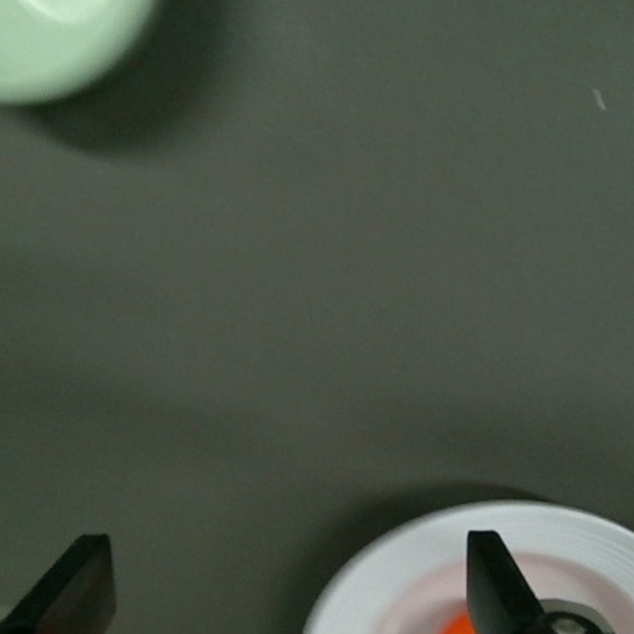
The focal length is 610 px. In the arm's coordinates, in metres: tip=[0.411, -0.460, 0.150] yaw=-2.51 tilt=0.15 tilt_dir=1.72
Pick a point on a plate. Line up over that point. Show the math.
Plate: pixel (379, 617)
Spot straight below the gripper: (332, 393)
Offset right in the picture ≈ 0.025 m
Offset up in the picture ≈ -0.119 m
Picture right, in the arm's axes = (cos(yaw), sin(yaw)) = (cos(-2.51), sin(-2.51)) = (-0.807, -0.590)
Picture up, in the arm's axes = (-sin(yaw), cos(yaw)) = (0.590, -0.807)
Move = offset right * picture right + offset up * picture up = 0.025 * (-0.807, -0.590) + (-0.119) * (0.590, -0.807) = (-0.090, 0.081) m
New position = tip + move = (0.411, -0.460) + (-0.090, 0.081) = (0.321, -0.379) m
Distance to move = sqrt((-0.090)^2 + 0.081^2) = 0.121 m
Lined up to begin with (within 0.02 m)? 0.121 >= 0.02, so no
